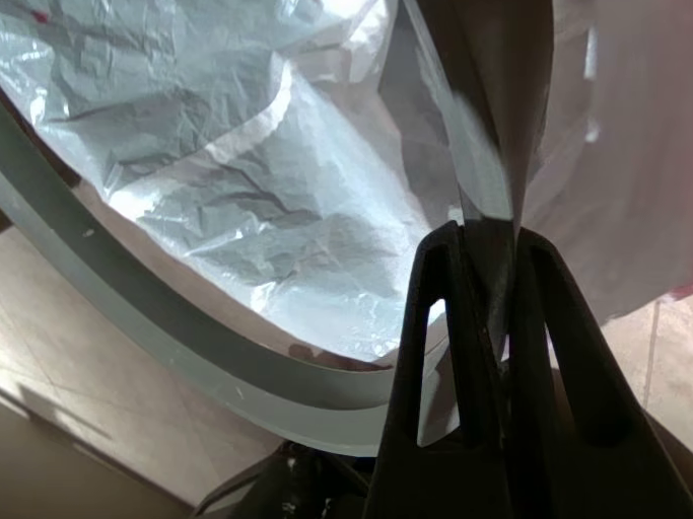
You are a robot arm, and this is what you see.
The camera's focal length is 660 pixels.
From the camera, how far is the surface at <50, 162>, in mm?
251 mm.
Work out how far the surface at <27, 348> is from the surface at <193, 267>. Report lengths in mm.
995 mm.
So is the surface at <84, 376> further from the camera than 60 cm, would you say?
Yes.
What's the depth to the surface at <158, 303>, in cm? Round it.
24 cm.
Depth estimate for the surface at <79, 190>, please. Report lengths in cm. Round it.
25 cm.
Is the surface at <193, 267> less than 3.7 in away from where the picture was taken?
No.
